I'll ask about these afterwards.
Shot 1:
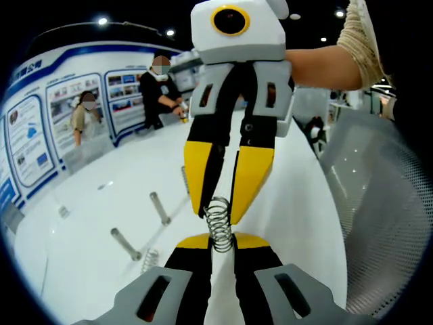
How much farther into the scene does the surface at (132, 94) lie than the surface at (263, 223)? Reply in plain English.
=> Depth-wise, the surface at (132, 94) exceeds the surface at (263, 223) by 172.7 centimeters.
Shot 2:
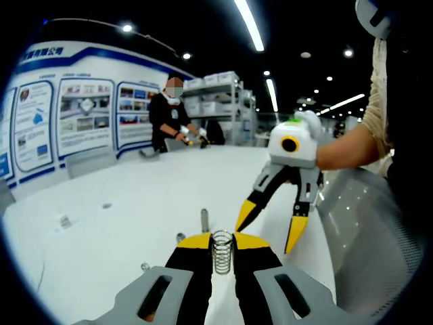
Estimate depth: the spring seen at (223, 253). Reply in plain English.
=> The distance from the camera to the spring seen at (223, 253) is 10.4 centimeters.
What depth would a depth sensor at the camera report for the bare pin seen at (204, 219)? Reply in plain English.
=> From where the picture was taken, the bare pin seen at (204, 219) is about 27.2 centimeters away.
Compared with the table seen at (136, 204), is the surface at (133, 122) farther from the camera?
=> Yes
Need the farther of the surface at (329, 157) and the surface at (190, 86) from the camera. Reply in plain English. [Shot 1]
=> In terms of distance to the camera, between the surface at (329, 157) and the surface at (190, 86) the larger belongs to the surface at (190, 86).
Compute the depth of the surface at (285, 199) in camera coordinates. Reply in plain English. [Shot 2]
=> By my estimate, the surface at (285, 199) is 41.2 centimeters from the camera.
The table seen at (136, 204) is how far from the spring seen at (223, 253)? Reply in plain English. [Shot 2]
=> The spring seen at (223, 253) and the table seen at (136, 204) are 38.6 centimeters apart.
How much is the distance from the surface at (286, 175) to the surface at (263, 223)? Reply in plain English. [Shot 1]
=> The distance separating the surface at (286, 175) and the surface at (263, 223) is roughly 13.8 centimeters.
